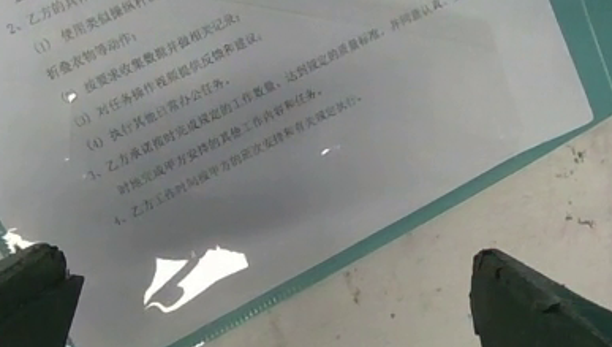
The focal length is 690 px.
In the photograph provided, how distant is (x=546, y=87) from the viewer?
0.892 ft

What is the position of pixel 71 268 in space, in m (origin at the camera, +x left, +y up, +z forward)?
(0.080, -0.032, 0.231)

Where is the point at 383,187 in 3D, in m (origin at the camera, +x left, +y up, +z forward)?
(-0.029, -0.005, 0.259)

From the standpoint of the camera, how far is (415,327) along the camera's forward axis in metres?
0.273

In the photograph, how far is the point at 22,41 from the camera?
0.216 meters

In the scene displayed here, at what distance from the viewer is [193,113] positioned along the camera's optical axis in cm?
23.5

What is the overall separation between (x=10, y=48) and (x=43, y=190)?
0.047m

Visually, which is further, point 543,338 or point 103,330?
point 103,330

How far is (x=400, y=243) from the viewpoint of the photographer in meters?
0.265

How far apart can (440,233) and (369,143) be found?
0.156 ft

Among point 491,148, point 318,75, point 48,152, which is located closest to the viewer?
point 48,152

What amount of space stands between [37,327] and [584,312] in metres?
0.096

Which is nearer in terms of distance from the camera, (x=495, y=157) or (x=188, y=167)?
(x=188, y=167)

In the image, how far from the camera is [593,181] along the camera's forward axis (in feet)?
0.939

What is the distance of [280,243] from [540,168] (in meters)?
0.110

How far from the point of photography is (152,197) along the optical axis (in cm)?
23.5

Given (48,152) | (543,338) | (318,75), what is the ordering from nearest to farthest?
(543,338) < (48,152) < (318,75)

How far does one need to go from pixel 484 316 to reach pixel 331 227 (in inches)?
4.65

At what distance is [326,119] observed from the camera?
0.249 m

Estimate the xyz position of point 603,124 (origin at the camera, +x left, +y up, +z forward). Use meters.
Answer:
(-0.122, 0.020, 0.283)

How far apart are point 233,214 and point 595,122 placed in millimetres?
153

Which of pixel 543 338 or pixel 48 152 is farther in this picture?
pixel 48 152

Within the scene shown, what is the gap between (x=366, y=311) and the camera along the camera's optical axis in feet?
0.871
